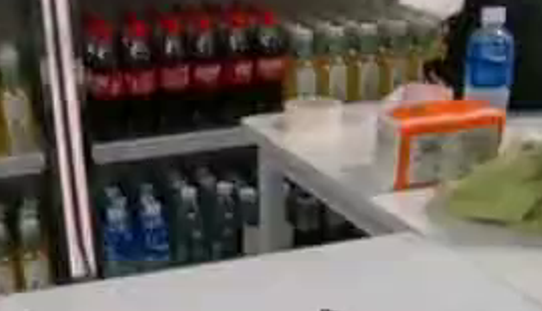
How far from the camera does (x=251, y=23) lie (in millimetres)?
1453

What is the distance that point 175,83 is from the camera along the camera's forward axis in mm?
1383

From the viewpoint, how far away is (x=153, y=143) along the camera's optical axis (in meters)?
1.358

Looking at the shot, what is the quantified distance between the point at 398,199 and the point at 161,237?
27.28 inches

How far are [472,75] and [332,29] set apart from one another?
0.510m

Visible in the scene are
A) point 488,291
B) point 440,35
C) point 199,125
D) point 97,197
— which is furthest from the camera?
point 440,35

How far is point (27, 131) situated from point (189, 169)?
43.3 cm

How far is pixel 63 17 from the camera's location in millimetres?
1130

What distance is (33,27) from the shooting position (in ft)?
3.685

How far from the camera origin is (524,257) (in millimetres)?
687

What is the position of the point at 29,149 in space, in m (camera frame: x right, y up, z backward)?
(-0.488, 0.013, -1.290)

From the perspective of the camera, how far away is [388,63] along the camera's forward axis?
1.547 meters

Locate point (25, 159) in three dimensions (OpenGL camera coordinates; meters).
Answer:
(-0.491, -0.007, -1.275)

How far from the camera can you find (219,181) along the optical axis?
1564 millimetres

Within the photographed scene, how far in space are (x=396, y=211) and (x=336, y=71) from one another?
29.10 inches

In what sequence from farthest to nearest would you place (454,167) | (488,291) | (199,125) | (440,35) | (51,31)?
(440,35) > (199,125) > (51,31) > (454,167) > (488,291)

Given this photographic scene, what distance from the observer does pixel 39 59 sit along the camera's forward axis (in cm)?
113.7

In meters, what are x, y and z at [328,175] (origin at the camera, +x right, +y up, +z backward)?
(0.076, -0.029, -0.955)

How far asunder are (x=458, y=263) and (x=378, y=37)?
3.088ft

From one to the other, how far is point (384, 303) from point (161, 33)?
3.053 ft

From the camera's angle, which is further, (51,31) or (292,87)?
(292,87)

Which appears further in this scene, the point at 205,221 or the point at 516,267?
the point at 205,221

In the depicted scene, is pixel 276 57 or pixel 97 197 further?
pixel 276 57
